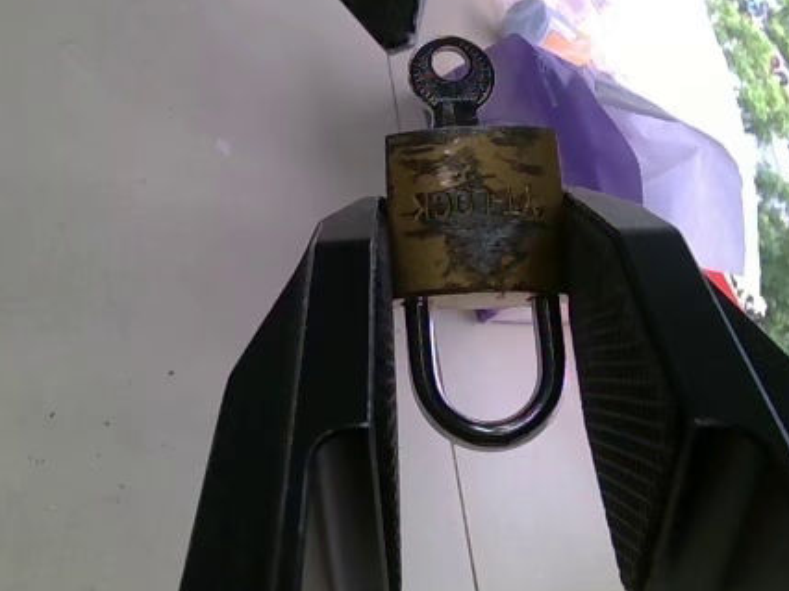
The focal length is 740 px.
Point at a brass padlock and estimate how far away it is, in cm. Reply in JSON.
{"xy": [476, 193], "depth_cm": 9.8}
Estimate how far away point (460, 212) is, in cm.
9.7
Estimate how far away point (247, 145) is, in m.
0.268
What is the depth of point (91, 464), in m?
0.181
